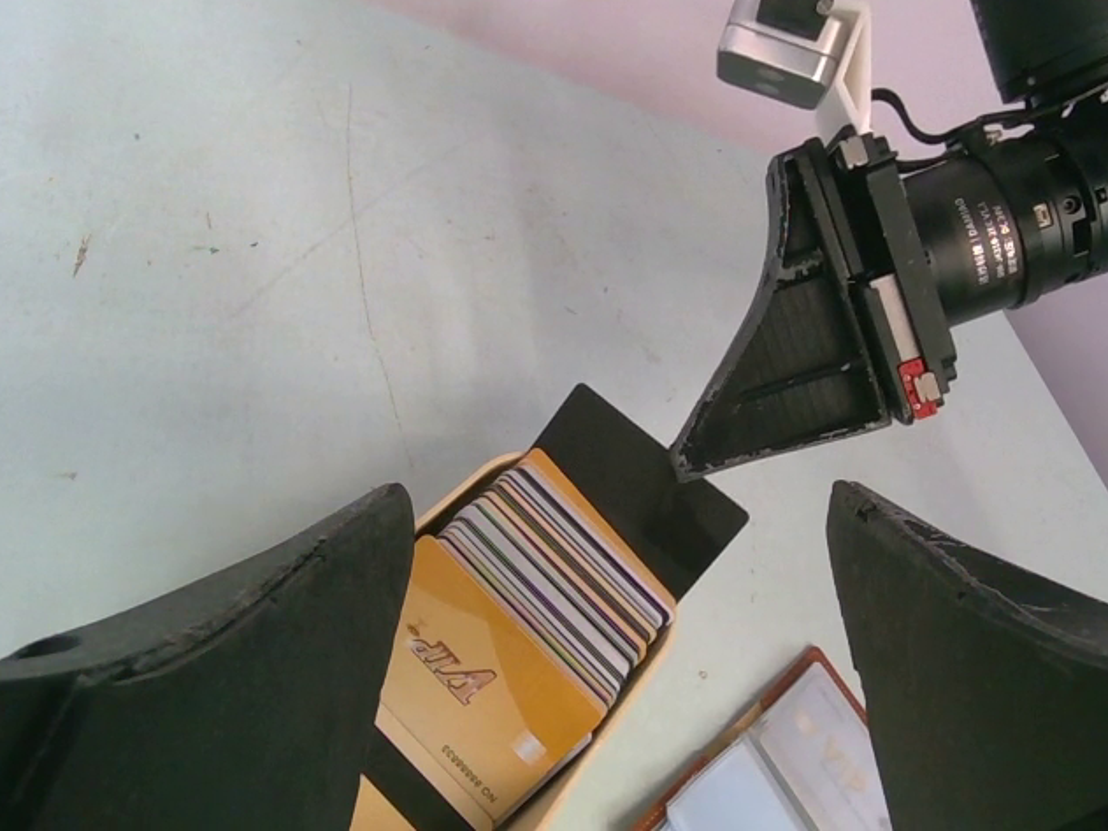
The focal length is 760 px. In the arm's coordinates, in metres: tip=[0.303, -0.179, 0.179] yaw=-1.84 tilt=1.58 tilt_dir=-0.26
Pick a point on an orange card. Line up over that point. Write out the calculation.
Orange card: at (476, 664)
Going straight down, the gripper lands at: (370, 738)
Error right in the image ≈ 0.019 m
Error up in the image ≈ 0.014 m
Image right, in the arm's axes = (cos(yaw), sin(yaw)) = (cos(-1.84), sin(-1.84)) = (-0.266, -0.964)
Image up, in the arm's axes = (-sin(yaw), cos(yaw)) = (0.964, -0.266)
Move = error right × image right + error up × image up = 0.019 × (-0.266, -0.964) + 0.014 × (0.964, -0.266) = (0.008, -0.022) m
Goal = tip + move = (0.303, -0.179) + (0.008, -0.022) = (0.311, -0.201) m
Length of the move = √(0.008² + (-0.022)²) = 0.023 m
Lined up to begin with (within 0.02 m)? 0.023 ≥ 0.02, so no
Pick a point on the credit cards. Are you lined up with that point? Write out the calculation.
Credit cards: at (555, 559)
Going straight down, the gripper lands at: (370, 738)
Error right in the image ≈ 0.044 m
Error up in the image ≈ 0.059 m
Image right, in the arm's axes = (cos(yaw), sin(yaw)) = (cos(-1.84), sin(-1.84)) = (-0.266, -0.964)
Image up, in the arm's axes = (-sin(yaw), cos(yaw)) = (0.964, -0.266)
Move = error right × image right + error up × image up = 0.044 × (-0.266, -0.964) + 0.059 × (0.964, -0.266) = (0.045, -0.058) m
Goal = tip + move = (0.303, -0.179) + (0.045, -0.058) = (0.348, -0.237) m
Length of the move = √(0.045² + (-0.058)²) = 0.073 m
Lined up (within 0.02 m)? 0.073 ≥ 0.02, so no
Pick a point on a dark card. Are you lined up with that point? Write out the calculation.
Dark card: at (634, 480)
Going straight down, the gripper lands at: (370, 738)
Error right in the image ≈ 0.065 m
Error up in the image ≈ 0.089 m
Image right, in the arm's axes = (cos(yaw), sin(yaw)) = (cos(-1.84), sin(-1.84)) = (-0.266, -0.964)
Image up, in the arm's axes = (-sin(yaw), cos(yaw)) = (0.964, -0.266)
Move = error right × image right + error up × image up = 0.065 × (-0.266, -0.964) + 0.089 × (0.964, -0.266) = (0.069, -0.086) m
Goal = tip + move = (0.303, -0.179) + (0.069, -0.086) = (0.372, -0.265) m
Length of the move = √(0.069² + (-0.086)²) = 0.110 m
Lined up (within 0.02 m)? 0.110 ≥ 0.02, so no
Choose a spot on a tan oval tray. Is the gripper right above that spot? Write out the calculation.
Tan oval tray: at (450, 498)
Going straight down, the gripper lands at: (370, 738)
Error right in the image ≈ 0.000 m
Error up in the image ≈ 0.074 m
Image right, in the arm's axes = (cos(yaw), sin(yaw)) = (cos(-1.84), sin(-1.84)) = (-0.266, -0.964)
Image up, in the arm's axes = (-sin(yaw), cos(yaw)) = (0.964, -0.266)
Move = error right × image right + error up × image up = 0.000 × (-0.266, -0.964) + 0.074 × (0.964, -0.266) = (0.071, -0.020) m
Goal = tip + move = (0.303, -0.179) + (0.071, -0.020) = (0.374, -0.199) m
Length of the move = √(0.071² + (-0.020)²) = 0.074 m
Lined up (within 0.02 m)? 0.074 ≥ 0.02, so no
